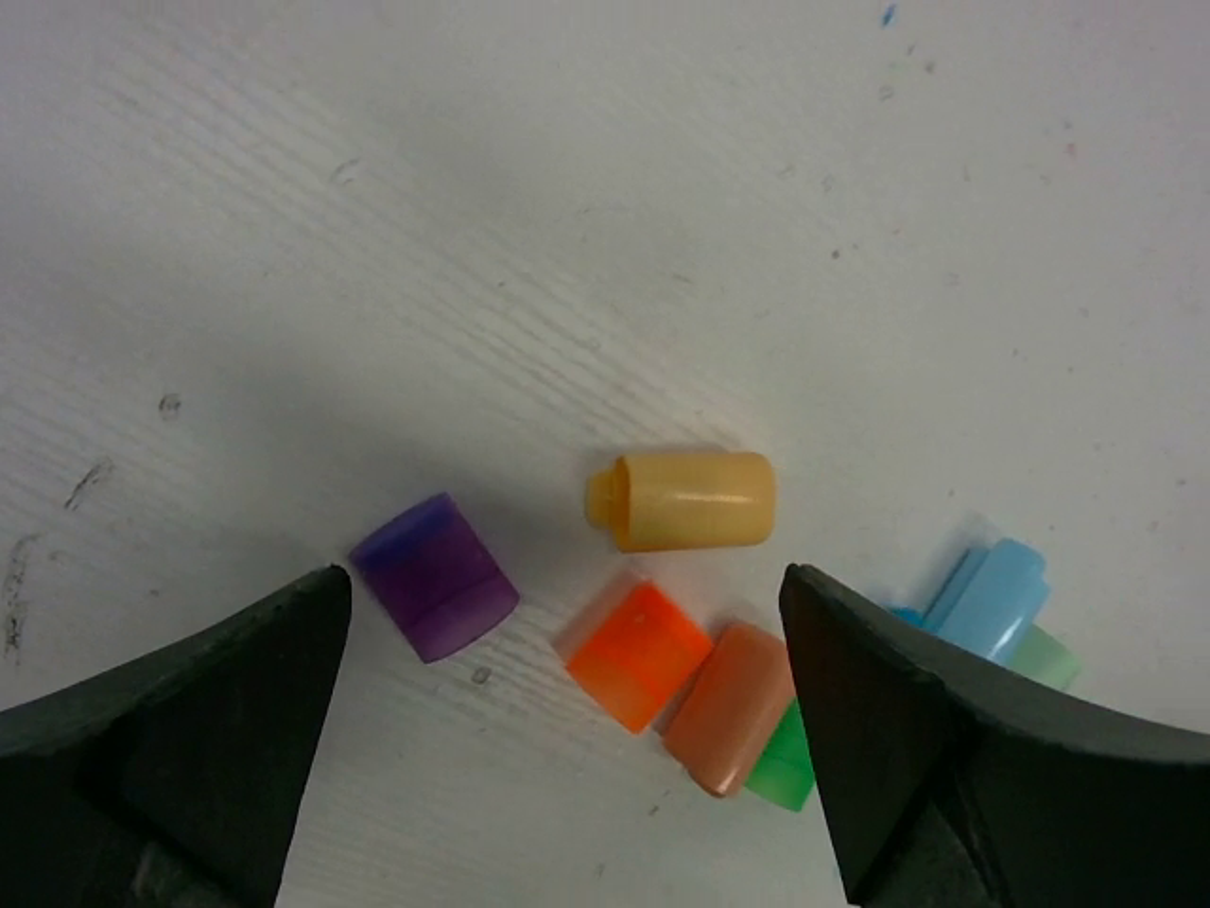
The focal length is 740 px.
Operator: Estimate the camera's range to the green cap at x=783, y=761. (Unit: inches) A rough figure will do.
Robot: 8
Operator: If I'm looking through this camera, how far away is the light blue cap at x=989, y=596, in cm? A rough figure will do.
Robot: 21
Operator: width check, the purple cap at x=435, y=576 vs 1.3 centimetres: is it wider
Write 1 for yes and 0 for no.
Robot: 1
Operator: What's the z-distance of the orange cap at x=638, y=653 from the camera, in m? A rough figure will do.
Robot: 0.18
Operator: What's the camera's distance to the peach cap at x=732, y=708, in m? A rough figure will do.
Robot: 0.19
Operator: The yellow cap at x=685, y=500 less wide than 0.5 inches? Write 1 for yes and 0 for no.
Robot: 0
